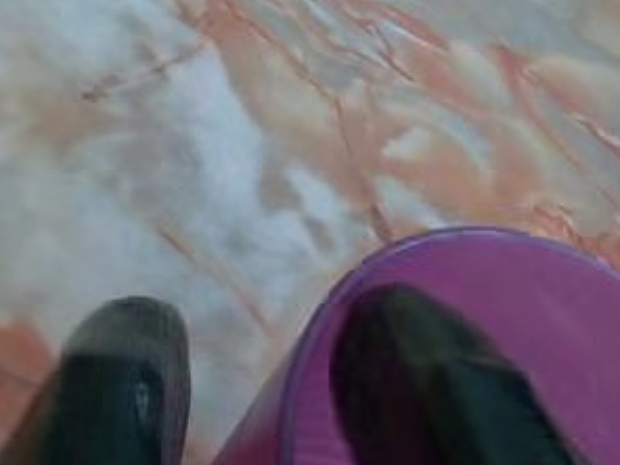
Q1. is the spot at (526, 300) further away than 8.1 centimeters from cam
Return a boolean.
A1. true

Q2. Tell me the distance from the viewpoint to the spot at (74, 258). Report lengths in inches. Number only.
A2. 7.2

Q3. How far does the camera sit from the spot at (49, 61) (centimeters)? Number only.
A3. 21.2

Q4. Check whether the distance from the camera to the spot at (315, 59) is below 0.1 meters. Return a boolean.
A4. false

